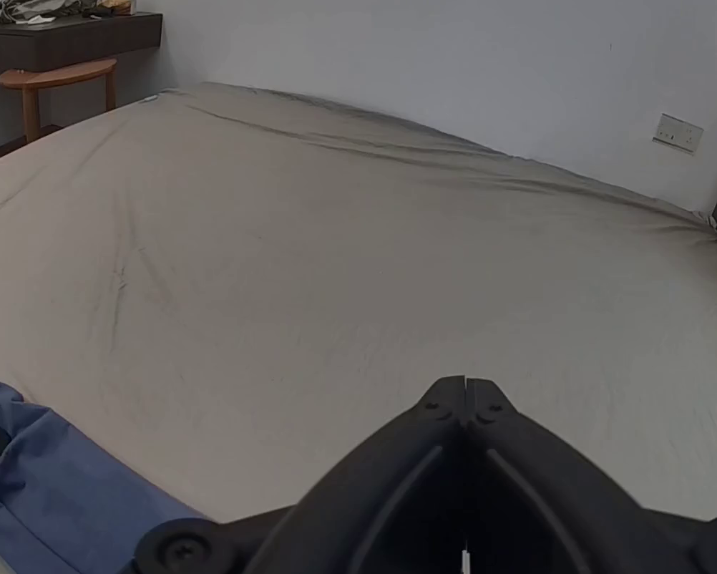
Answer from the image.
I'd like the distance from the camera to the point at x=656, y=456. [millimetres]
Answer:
~389 mm
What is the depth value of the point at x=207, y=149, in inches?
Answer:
~36 in
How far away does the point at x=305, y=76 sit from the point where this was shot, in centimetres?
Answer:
~129 cm
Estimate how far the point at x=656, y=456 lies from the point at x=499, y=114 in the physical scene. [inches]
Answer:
~43 in
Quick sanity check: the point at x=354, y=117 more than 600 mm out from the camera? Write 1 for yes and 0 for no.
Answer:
1
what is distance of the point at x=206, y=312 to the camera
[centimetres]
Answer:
~53 cm
